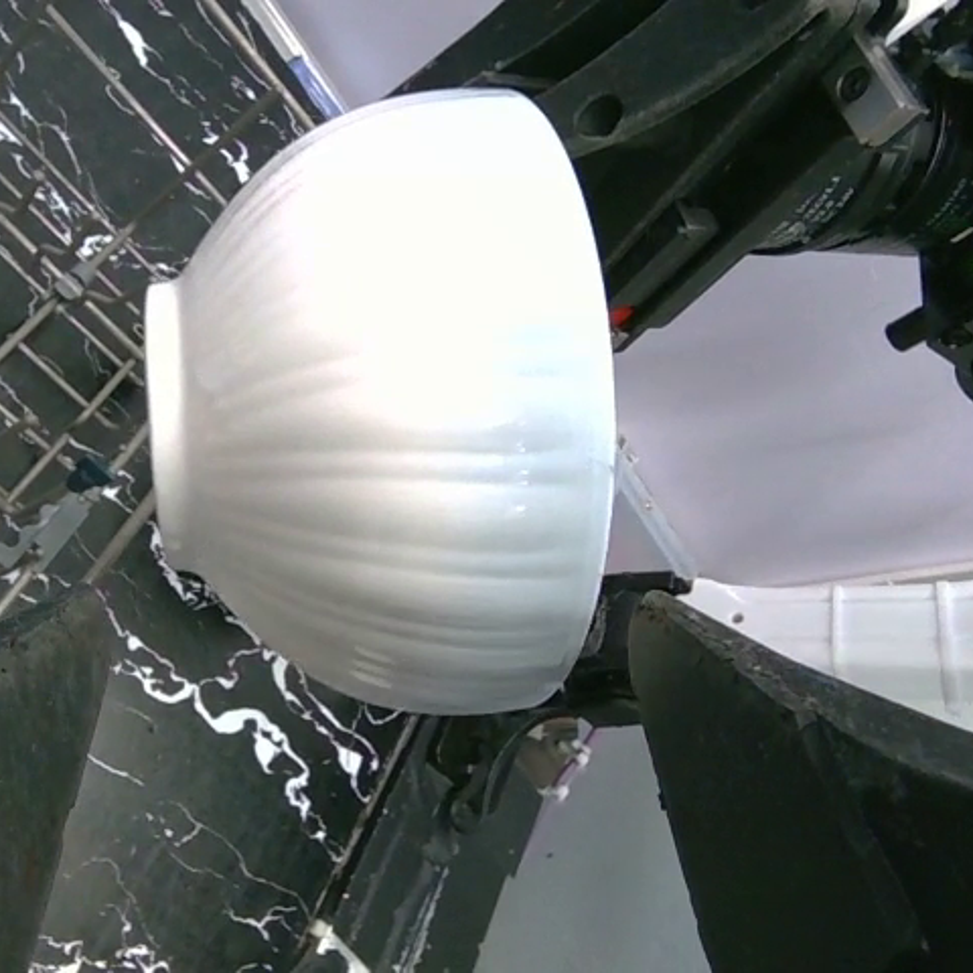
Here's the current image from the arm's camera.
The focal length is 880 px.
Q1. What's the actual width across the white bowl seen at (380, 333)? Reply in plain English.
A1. I'd say 7.3 cm.

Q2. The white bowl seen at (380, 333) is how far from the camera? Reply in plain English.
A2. I'd say 12.2 cm.

